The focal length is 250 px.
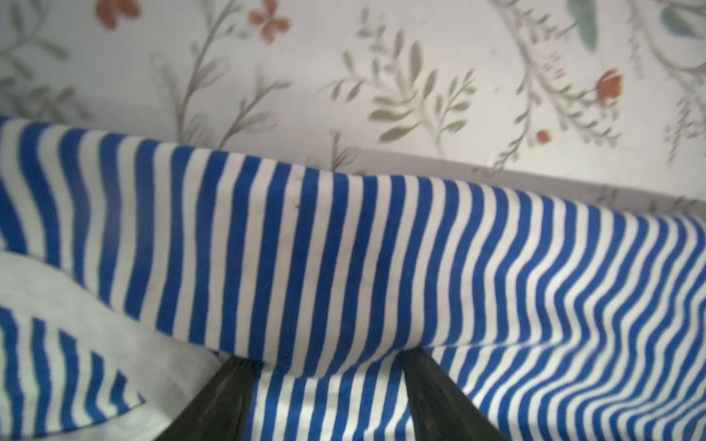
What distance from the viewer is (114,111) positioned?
76 millimetres

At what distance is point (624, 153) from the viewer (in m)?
0.096

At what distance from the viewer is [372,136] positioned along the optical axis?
8.5 centimetres

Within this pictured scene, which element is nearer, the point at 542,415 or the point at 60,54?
the point at 60,54

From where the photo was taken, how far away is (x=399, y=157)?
0.087m

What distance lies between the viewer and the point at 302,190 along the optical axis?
0.246ft

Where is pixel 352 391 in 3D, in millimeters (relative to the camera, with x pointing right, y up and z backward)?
(6, -58, -88)

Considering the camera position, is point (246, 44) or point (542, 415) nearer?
point (246, 44)

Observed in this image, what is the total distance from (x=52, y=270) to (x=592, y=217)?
175 millimetres

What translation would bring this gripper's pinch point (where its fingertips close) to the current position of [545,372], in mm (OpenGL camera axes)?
(83, -5, -2)

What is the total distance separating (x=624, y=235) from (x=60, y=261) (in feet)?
0.605

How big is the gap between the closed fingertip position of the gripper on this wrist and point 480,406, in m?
0.061

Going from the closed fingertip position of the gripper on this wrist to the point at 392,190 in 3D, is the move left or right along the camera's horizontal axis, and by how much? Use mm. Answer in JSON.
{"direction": "right", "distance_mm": 19}

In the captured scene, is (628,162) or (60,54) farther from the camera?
(628,162)

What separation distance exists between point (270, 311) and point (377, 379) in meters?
0.045

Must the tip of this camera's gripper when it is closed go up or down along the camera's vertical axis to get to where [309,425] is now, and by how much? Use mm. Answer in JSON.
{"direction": "down", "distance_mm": 18}

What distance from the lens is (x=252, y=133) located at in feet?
0.265

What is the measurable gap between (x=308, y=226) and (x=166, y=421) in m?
0.076

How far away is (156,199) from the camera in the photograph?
0.073 m

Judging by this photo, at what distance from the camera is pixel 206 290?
7.6cm

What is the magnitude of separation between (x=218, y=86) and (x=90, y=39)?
1.45 inches

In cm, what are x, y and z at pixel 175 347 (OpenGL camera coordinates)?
(-5.0, -3.8, -7.8)

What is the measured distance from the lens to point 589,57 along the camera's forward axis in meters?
0.088

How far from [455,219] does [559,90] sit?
6.0 cm

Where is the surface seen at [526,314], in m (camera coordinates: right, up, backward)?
(0.070, -0.033, -0.091)
